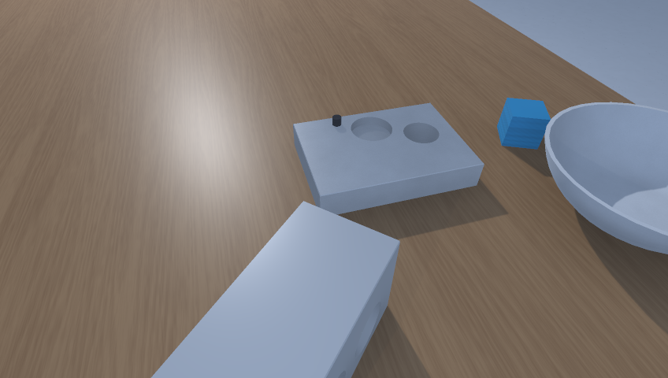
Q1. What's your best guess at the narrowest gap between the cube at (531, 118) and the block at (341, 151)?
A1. around 4.8 cm

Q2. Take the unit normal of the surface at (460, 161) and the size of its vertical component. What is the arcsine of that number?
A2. around 90 deg

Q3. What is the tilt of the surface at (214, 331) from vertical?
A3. around 90 deg

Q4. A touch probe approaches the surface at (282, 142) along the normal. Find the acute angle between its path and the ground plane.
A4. around 90 deg

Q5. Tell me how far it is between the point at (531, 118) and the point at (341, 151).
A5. around 15.8 cm

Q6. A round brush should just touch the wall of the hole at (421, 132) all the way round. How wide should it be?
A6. around 2.8 cm

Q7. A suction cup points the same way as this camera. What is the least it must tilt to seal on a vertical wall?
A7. around 44 deg

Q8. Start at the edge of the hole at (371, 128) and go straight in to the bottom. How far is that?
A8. around 0.8 cm

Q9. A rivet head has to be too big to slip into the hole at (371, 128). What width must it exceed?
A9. around 3.4 cm

